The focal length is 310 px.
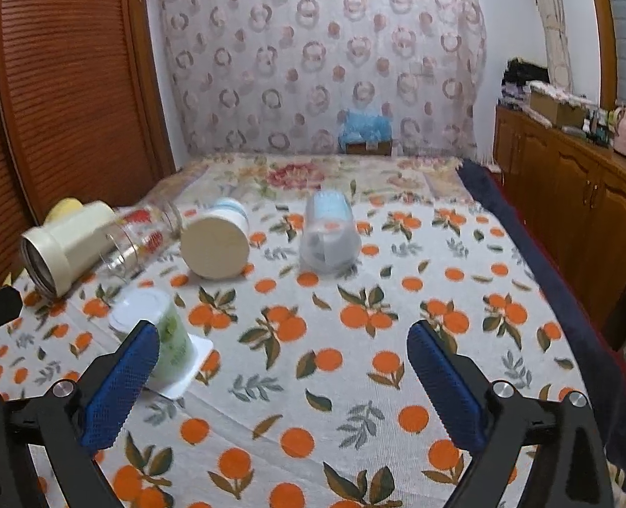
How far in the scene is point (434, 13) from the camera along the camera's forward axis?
1.442m

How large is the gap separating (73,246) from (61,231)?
0.082 feet

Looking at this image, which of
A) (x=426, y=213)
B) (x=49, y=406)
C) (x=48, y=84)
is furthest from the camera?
(x=48, y=84)

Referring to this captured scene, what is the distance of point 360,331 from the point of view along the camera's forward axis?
243 millimetres

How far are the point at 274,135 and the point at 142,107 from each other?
1106mm

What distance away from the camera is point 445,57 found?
1.602 meters

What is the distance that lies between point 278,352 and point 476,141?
2264mm

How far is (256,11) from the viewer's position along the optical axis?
159.3cm

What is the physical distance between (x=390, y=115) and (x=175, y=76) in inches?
64.27

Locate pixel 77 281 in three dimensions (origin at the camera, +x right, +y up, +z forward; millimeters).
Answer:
(-301, -40, 309)

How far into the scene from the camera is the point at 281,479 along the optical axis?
147mm

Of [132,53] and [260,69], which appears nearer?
[132,53]

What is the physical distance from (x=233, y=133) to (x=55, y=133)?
154.2 centimetres

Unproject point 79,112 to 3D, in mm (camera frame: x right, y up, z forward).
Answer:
(-843, 514, 792)

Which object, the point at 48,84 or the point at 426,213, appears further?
the point at 48,84

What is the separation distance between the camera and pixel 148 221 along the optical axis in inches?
12.81

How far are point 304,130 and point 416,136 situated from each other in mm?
801

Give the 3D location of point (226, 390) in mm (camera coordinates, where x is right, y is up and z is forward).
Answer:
(-60, -100, 201)

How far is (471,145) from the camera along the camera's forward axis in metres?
1.897

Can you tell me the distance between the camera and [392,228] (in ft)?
1.208

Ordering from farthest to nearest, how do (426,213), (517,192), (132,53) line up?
1. (517,192)
2. (132,53)
3. (426,213)

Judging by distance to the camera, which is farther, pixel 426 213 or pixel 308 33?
pixel 308 33

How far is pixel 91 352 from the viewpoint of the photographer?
0.222 m
